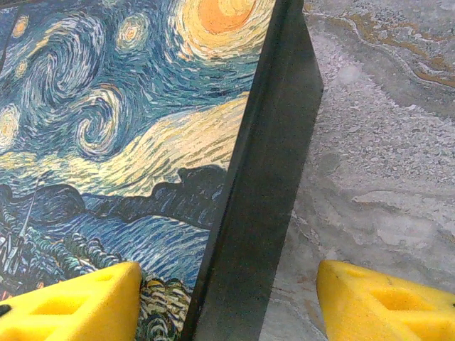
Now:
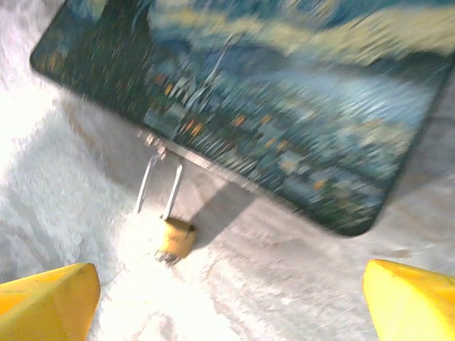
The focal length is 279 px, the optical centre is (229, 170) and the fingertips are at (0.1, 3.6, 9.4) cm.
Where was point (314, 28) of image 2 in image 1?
[102, 155]
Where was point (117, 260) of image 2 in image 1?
out of view
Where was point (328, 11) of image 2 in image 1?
[111, 134]
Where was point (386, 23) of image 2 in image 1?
[161, 139]
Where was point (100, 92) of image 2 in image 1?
out of view
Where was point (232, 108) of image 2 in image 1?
[38, 266]
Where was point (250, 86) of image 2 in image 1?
[52, 238]
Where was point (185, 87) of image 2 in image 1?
[5, 245]
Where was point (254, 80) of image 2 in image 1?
[55, 230]
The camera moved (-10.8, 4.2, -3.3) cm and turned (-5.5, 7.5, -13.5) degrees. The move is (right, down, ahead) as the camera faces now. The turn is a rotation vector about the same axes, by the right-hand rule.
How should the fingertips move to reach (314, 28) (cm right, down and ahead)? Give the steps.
In image 1: (102, 155)
Lens distortion: small
Without the rotation = (102, 155) rotated by (5.5, -7.5, 13.5) degrees = (64, 90)
Shift in x = 64 - 314 = -250 px
Pixels from centre = 64 - 229 = -165 px
Depth = (focal length * move right - pixels from centre * move ahead) / shift = (279 * (-10.8) - (-165) * (-3.3)) / (-250) = (-3013.2 - 544.5) / (-250) = -3557.7 / (-250) = 14.2 cm
Right of the camera = (x - centre x) * depth / focal length = (314 - 229) * 14.2 / 279 = 4.3 cm
Down from the camera = (y - centre y) * depth / focal length = (28 - 170) * 14.2 / 279 = -7.2 cm
Offset = (right, down, depth) - fingertips = (4.3, -7.2, 14.2) - (0.1, 3.6, 9.4) = (4.2, -10.8, 4.8) cm
Between the fingers? no
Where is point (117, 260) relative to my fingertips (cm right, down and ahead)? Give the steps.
In image 1: out of view, so can't triangulate
Depth by eye ~ 23.8 cm
Right of the camera = (x - centre x) * depth / focal length = (117 - 229) * 23.8 / 279 = -9.6 cm
Down from the camera = (y - centre y) * depth / focal length = (260 - 170) * 23.8 / 279 = 7.7 cm
Offset = (right, down, depth) - fingertips = (-9.6, 7.7, 23.8) - (0.1, 3.6, 9.4) = (-9.7, 4.1, 14.4) cm
Between the fingers? no
